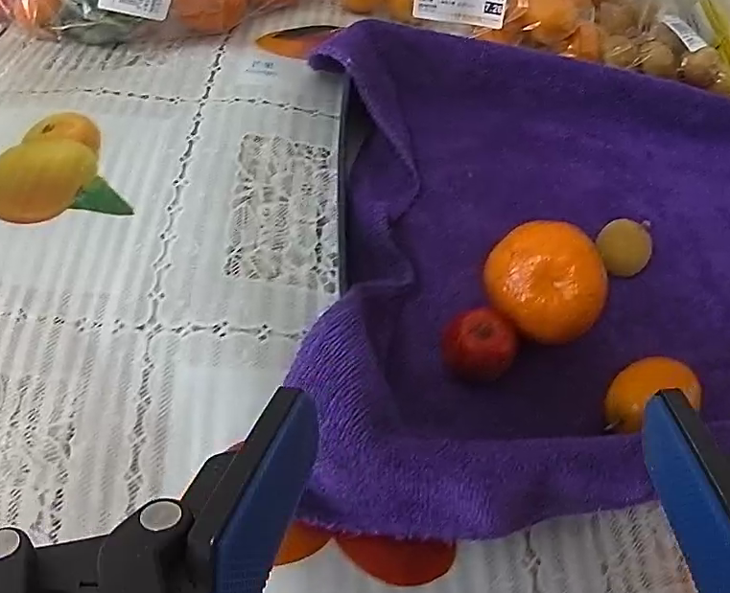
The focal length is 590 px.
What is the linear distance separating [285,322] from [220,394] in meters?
0.035

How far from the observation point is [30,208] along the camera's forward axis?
21.4 centimetres

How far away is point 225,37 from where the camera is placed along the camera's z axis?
0.292 metres

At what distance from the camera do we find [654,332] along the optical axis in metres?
0.221

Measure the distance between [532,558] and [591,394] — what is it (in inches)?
2.56

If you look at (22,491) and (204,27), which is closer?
(22,491)

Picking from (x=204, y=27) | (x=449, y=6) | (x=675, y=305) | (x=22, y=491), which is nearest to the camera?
(x=22, y=491)

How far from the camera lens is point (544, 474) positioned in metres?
0.149

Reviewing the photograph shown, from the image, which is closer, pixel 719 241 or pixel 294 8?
pixel 719 241

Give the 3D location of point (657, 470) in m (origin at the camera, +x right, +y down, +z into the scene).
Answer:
(0.054, 0.034, 0.098)

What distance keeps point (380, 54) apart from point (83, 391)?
19.2 centimetres

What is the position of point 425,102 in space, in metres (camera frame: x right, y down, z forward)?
(0.027, -0.093, 0.273)

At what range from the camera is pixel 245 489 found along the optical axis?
0.291ft

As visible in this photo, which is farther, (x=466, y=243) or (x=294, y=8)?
(x=294, y=8)

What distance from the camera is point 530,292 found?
0.613 ft

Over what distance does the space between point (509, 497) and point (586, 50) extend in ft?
0.935

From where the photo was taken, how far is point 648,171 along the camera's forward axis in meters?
0.281

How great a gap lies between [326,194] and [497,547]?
0.151 m

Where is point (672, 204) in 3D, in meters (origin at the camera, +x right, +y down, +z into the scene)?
(0.157, -0.046, 0.270)

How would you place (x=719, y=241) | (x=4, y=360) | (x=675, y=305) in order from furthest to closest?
(x=719, y=241) > (x=675, y=305) > (x=4, y=360)

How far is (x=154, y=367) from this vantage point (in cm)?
18.8

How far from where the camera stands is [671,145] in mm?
299

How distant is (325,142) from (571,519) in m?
0.185
